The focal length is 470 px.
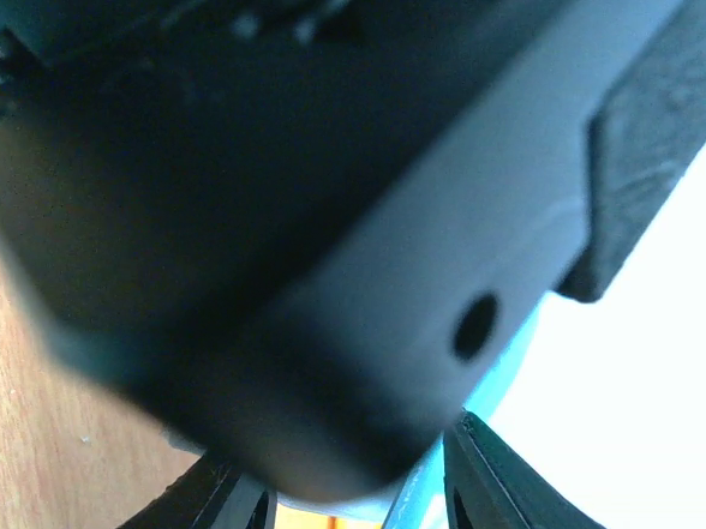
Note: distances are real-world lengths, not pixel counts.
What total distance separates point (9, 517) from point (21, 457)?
2.6 cm

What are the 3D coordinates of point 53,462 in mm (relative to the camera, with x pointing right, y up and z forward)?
(-149, -98, 233)

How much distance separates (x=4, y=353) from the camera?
21.9 cm

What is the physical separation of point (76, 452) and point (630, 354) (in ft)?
1.864

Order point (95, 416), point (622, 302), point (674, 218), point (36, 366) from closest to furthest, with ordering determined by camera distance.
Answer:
point (36, 366) < point (95, 416) < point (674, 218) < point (622, 302)

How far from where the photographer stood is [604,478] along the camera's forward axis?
1.932 ft

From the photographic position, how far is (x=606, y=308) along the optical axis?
564 millimetres

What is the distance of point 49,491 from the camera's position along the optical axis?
0.759ft

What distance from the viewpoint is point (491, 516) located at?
67 millimetres

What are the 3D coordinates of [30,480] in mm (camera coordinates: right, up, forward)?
(-155, -104, 225)

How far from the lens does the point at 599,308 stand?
1.866 ft

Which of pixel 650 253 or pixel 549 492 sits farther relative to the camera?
pixel 650 253

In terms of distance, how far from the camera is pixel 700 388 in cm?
51.6

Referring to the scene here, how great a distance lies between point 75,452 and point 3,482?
31 mm

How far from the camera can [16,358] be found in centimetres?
22.2

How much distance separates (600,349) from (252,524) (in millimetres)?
591

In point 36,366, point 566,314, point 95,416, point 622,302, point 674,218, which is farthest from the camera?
point 566,314

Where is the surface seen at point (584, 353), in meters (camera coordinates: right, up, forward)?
(0.291, -0.112, 0.587)

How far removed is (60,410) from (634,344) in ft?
1.885

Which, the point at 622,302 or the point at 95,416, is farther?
the point at 622,302

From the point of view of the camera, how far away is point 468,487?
78 mm

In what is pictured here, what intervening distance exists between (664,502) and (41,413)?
651 mm

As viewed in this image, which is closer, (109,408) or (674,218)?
(109,408)
